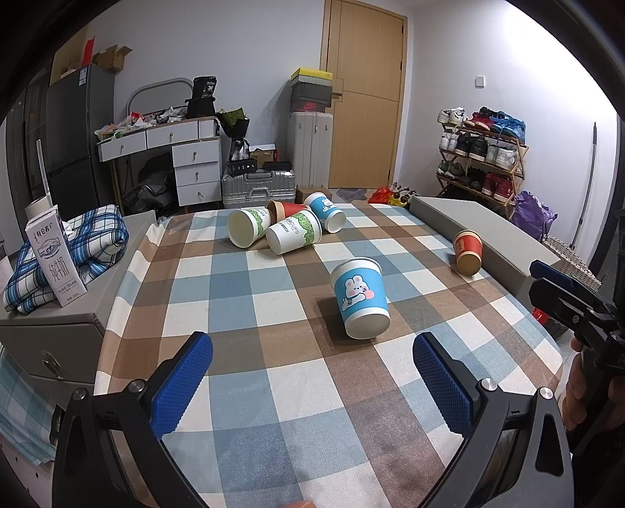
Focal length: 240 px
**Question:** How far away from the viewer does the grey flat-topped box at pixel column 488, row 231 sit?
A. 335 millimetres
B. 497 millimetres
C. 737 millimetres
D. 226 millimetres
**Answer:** B. 497 millimetres

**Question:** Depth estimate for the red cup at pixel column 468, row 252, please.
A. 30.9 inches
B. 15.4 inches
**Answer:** B. 15.4 inches

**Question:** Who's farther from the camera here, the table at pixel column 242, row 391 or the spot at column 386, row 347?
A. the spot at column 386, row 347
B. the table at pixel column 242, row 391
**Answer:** A. the spot at column 386, row 347

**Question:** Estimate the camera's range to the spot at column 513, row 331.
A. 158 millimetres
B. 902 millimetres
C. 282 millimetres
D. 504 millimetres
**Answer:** C. 282 millimetres

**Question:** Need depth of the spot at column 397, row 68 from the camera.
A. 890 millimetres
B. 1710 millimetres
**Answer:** B. 1710 millimetres

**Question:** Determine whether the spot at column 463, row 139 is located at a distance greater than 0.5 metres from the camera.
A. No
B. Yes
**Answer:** B. Yes

